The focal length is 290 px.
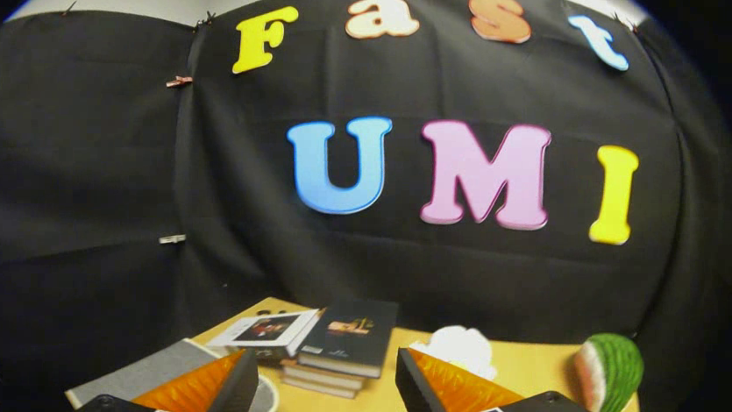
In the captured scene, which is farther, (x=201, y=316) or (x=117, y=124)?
(x=201, y=316)

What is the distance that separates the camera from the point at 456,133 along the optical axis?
75.0cm

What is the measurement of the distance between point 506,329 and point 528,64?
3.031 ft

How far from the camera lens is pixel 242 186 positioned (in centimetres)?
90.9

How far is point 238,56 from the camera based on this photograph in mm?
923

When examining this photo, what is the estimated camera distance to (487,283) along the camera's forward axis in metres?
0.748

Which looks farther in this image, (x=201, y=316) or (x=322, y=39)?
(x=201, y=316)

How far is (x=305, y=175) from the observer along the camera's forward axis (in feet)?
2.889

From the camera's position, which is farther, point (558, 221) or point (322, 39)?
point (322, 39)

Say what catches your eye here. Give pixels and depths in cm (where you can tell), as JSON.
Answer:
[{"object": "grey storage box", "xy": [150, 375], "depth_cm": 28.5}, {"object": "watermelon-slice toy", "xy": [610, 373]}]

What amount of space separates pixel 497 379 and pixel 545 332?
350 millimetres

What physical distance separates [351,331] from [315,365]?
0.115m

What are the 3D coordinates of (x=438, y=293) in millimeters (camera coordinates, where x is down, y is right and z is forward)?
(285, 218, 788)

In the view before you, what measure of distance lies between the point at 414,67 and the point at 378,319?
2.622ft

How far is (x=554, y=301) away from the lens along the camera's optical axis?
689mm

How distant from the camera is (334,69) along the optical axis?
0.831m

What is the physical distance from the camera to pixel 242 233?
95.8 cm

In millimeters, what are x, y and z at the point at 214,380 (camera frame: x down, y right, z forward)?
(84, -63, 88)
